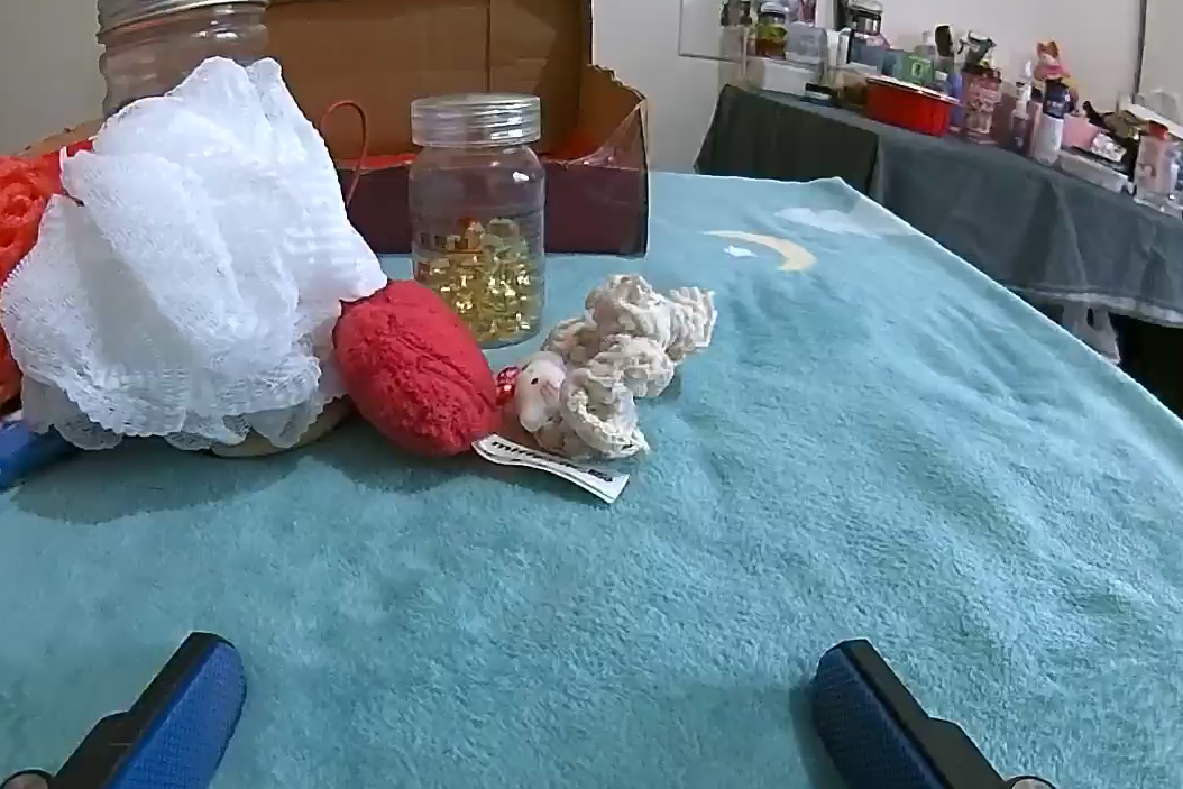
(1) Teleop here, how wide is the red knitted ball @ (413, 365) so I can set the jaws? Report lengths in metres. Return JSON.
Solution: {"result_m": 0.044}
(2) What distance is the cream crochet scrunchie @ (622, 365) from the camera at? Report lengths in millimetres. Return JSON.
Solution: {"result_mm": 152}
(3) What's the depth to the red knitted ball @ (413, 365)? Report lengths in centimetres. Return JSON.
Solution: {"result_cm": 14.7}
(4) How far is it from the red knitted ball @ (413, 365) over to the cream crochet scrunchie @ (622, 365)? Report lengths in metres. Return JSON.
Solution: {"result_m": 0.046}
